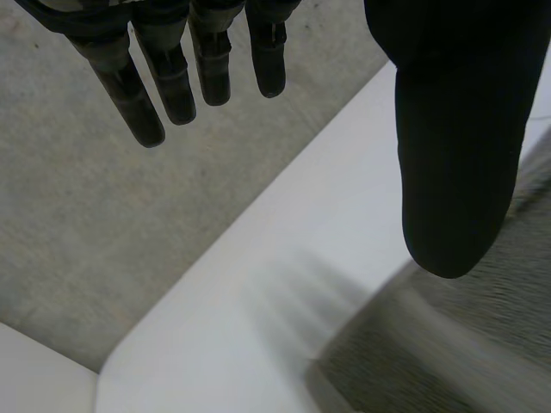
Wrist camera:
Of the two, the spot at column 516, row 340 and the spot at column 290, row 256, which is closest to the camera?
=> The spot at column 516, row 340
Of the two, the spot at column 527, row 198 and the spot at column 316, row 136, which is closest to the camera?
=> The spot at column 527, row 198
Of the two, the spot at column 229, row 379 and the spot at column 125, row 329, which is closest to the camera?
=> The spot at column 229, row 379
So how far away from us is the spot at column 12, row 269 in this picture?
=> ~19.2 inches
